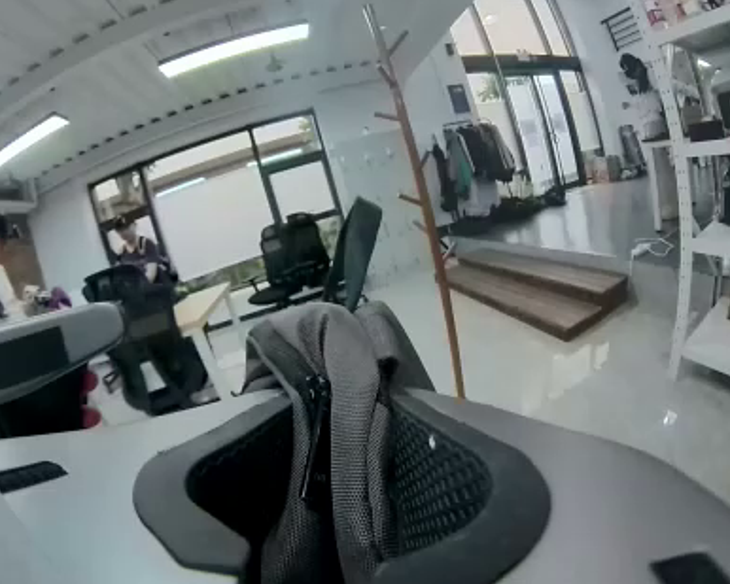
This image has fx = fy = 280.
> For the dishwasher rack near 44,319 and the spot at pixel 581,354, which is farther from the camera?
No dishwasher rack in view, so I can't say.
